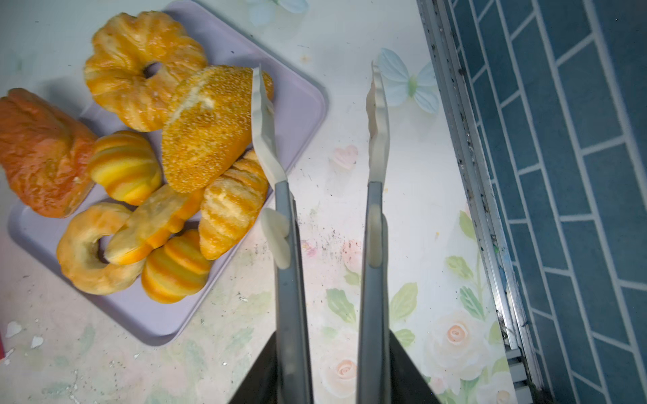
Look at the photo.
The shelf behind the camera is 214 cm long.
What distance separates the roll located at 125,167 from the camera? Depth: 27.1 centimetres.
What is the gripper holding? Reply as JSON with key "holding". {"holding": null}
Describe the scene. A light purple tray filled with assorted bread and pastries sits on a pale surface printed with flowers, leaves and butterflies. Two gripper fingers with pale tips reach in over the surface. On the right, a metallic strip borders an area with a blue-green brick pattern.
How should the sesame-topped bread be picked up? Gently, gripping it across its narrower side.
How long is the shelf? 214 cm
